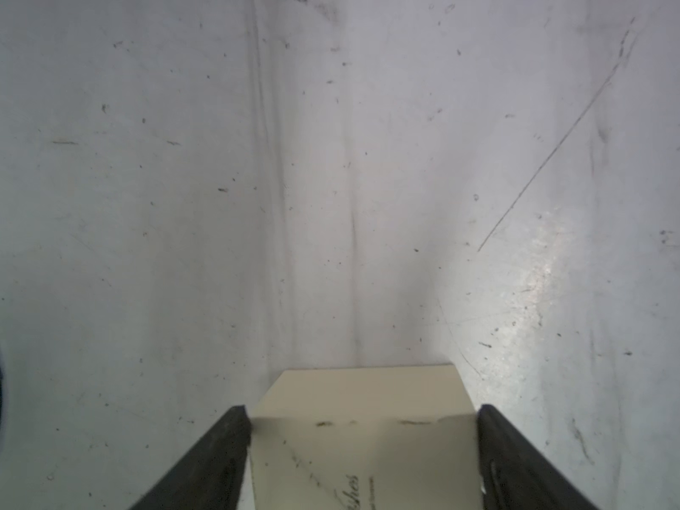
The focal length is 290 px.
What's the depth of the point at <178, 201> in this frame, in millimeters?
Roughly 134 mm.

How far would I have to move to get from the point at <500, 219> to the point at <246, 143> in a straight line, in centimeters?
Roughly 11.0 cm.

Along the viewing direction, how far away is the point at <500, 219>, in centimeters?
About 11.1 cm.

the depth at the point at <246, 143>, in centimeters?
Looks like 12.6 cm.

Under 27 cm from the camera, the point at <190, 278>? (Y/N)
Y.

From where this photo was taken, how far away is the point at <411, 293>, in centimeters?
Estimated at 11.9 cm.

